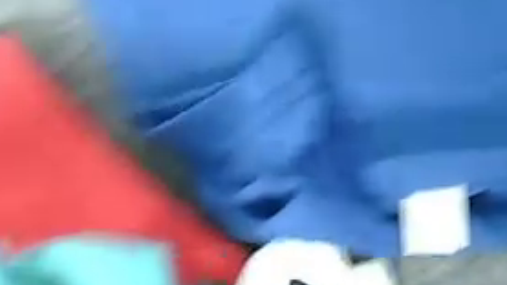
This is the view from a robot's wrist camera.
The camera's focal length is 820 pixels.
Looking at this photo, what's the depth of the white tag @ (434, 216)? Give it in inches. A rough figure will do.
I'd estimate 9 inches.
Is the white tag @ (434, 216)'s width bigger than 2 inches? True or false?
False
